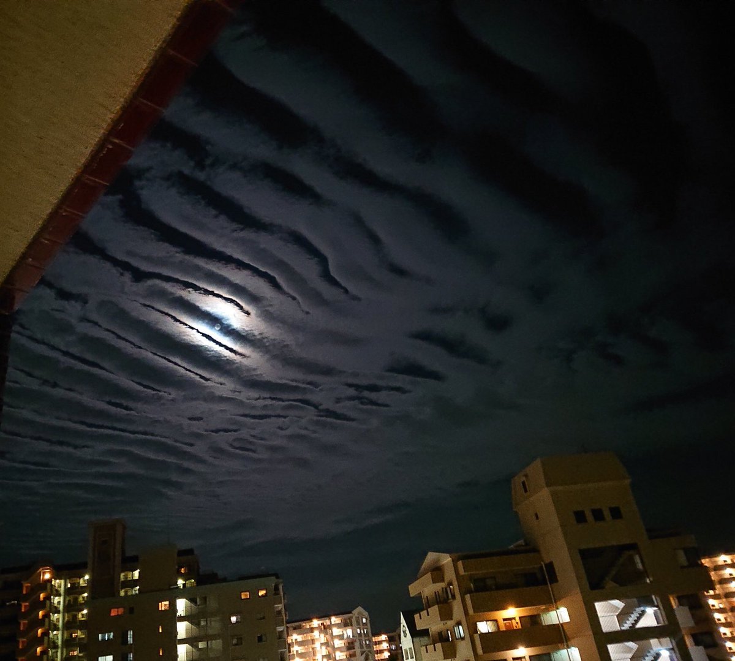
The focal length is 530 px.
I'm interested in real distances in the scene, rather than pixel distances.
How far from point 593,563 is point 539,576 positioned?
3479 millimetres

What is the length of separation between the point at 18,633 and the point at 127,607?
791 inches

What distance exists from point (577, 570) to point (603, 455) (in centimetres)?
824

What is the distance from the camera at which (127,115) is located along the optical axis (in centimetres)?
380

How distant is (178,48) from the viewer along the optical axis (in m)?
3.54

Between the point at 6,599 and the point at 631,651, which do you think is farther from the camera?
the point at 6,599

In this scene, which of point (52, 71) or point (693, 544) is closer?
point (52, 71)

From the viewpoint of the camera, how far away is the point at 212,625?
51.7 m

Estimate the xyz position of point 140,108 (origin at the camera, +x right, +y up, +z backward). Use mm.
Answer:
(-1642, 1604, -3809)

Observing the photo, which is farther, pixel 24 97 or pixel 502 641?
pixel 502 641

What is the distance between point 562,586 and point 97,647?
44.3 m

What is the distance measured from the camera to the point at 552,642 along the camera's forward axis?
104 ft

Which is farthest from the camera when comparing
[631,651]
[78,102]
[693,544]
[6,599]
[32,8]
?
[6,599]

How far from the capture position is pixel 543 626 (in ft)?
105

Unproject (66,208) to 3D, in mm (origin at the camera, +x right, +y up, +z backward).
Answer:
(-2426, 982, -4242)

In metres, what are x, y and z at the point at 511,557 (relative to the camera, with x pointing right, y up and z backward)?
(9.41, -14.85, -34.50)

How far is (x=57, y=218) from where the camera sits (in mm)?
4301

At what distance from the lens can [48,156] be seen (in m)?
3.82

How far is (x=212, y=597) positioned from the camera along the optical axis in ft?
174

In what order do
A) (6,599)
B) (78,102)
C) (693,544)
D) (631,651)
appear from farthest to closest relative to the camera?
(6,599) > (693,544) > (631,651) > (78,102)

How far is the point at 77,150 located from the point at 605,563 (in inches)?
1458

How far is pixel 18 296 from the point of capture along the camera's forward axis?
4.82m

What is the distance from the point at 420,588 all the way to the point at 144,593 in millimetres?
31236
